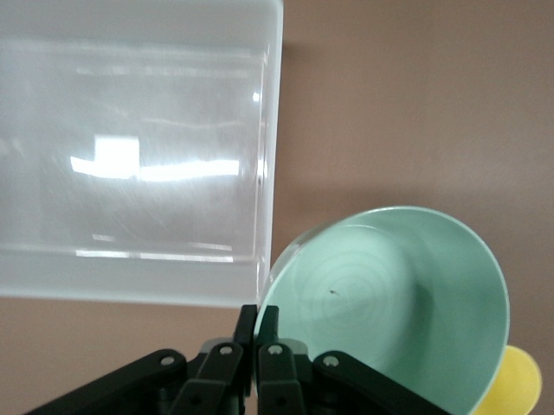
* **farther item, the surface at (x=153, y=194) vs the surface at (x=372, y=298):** The surface at (x=153, y=194)
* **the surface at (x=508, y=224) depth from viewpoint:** 360 mm
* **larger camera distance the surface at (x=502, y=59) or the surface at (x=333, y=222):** The surface at (x=502, y=59)
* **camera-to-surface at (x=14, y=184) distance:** 344 mm
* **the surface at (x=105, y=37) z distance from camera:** 322 mm
